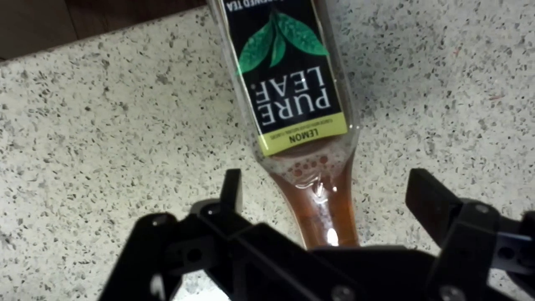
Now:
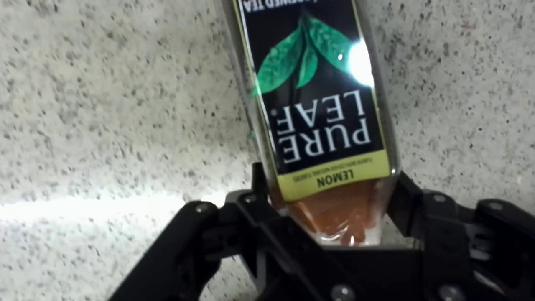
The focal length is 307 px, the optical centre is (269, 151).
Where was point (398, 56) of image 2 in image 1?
[439, 148]
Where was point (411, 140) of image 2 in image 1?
hidden
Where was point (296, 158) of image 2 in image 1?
moved
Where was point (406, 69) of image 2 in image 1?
[452, 156]
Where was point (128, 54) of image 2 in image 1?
hidden
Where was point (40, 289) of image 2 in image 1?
out of view
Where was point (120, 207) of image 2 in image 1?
out of view
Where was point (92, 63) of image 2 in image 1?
hidden
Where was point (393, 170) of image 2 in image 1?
moved
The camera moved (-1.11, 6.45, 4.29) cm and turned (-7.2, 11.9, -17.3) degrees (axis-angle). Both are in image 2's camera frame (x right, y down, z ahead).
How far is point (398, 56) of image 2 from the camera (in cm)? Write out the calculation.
In image 1: (439, 148)
Lens distortion: small
Corrected for the turn = (439, 148) rotated by (7.2, -11.9, 17.3) degrees = (363, 149)
Parallax in y = 149 - 56 = 93 px
Pixels from centre = 149 - 151 = -2 px
Depth = (focal length * move down - pixels from centre * move ahead) / parallax = (307 * 6.45 - (-2) * 4.29) / 93 = (1980.15 - (-8.58)) / 93 = 1988.73 / 93 = 21.4 cm
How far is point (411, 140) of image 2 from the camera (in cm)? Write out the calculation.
In image 1: hidden, so can't triangulate
Depth by eye: about 22.9 cm
